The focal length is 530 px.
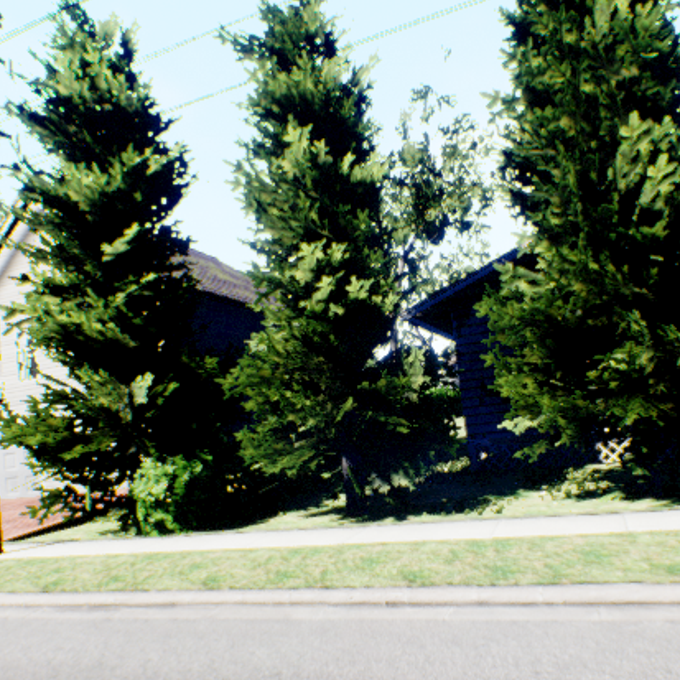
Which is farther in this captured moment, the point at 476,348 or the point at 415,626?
the point at 476,348

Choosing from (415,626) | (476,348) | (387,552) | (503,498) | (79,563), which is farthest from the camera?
(476,348)

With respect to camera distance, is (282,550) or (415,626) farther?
(282,550)

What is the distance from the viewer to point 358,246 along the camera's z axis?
1045 centimetres

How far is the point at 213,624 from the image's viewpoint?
5.30 m

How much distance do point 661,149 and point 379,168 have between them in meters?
4.93

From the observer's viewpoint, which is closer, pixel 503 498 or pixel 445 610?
pixel 445 610

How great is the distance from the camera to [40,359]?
2151cm

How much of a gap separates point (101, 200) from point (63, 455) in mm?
5485

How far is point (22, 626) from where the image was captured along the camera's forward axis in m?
6.28

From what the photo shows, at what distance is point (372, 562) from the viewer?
631cm

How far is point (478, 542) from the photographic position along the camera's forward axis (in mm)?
6486

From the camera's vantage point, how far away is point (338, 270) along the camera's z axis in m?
10.5

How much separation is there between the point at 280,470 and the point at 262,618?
490 centimetres

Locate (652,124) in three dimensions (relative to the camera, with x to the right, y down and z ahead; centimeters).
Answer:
(450, -306, 736)

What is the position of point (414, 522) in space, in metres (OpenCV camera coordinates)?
(1.26, 3.04, 8.36)

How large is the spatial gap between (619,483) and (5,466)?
2215 centimetres

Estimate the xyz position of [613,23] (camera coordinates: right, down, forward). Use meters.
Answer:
(4.05, -4.59, 7.79)

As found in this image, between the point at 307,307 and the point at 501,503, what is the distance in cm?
523

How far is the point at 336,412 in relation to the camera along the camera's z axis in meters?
9.60

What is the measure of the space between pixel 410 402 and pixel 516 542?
415 centimetres

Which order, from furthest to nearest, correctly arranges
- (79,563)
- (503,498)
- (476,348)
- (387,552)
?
(476,348) > (503,498) > (79,563) > (387,552)

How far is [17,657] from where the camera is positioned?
525 cm
